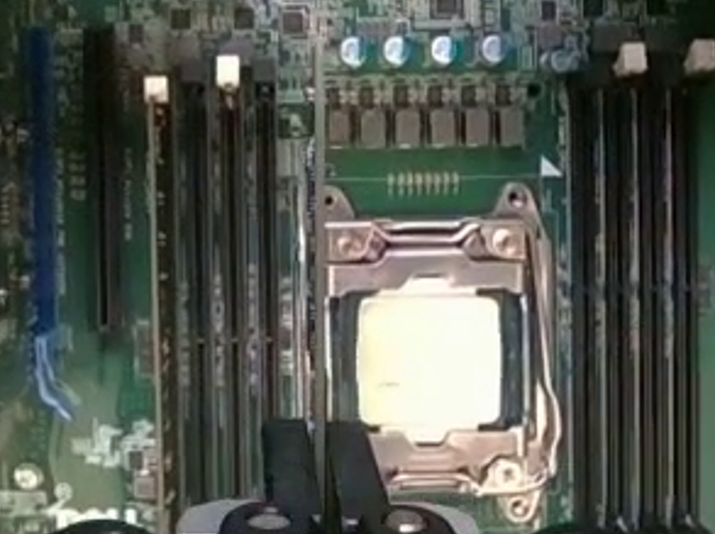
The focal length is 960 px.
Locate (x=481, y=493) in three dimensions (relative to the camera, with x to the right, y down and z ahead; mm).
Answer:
(36, 67, 303)

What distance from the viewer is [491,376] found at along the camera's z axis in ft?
0.97

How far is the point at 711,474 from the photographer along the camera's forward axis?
1.026 feet

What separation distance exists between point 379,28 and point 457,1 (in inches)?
0.98

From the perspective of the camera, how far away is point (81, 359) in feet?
0.95

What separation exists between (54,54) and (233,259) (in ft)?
0.27

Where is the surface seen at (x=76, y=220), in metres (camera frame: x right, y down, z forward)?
(-0.085, -0.014, 0.285)

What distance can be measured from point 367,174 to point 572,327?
7.7cm

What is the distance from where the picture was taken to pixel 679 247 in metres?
0.30

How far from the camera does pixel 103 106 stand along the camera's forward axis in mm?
277

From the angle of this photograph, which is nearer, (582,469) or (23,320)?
(23,320)

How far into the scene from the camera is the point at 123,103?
280 mm

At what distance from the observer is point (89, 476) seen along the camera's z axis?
295 millimetres

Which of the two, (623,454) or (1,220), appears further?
(623,454)

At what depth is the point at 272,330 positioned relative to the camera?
0.29 m

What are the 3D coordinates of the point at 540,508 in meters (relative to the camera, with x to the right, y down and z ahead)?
(0.054, 0.072, 0.308)

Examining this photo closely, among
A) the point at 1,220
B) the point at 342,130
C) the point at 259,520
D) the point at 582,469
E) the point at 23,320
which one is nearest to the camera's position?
the point at 259,520

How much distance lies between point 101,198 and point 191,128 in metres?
0.04

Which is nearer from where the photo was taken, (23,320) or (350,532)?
(350,532)

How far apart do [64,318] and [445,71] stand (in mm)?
137

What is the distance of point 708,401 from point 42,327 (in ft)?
0.66

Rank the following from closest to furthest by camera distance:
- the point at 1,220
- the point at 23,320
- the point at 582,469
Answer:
the point at 1,220, the point at 23,320, the point at 582,469

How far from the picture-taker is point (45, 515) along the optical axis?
296 millimetres
